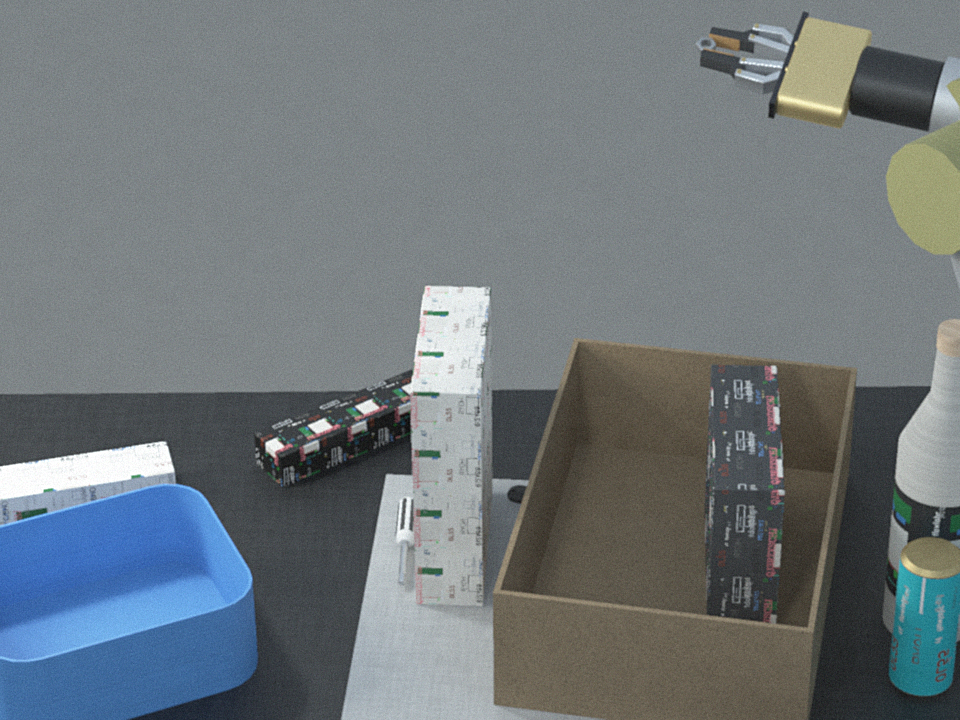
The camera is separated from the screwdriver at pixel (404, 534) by 8 feet.
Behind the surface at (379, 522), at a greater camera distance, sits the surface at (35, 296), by 7 feet.
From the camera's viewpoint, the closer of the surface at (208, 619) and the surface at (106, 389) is the surface at (208, 619).
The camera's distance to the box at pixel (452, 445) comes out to 8 feet.
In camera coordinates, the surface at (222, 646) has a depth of 8 feet.
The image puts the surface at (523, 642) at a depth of 8 feet.
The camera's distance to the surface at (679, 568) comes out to 8 feet.
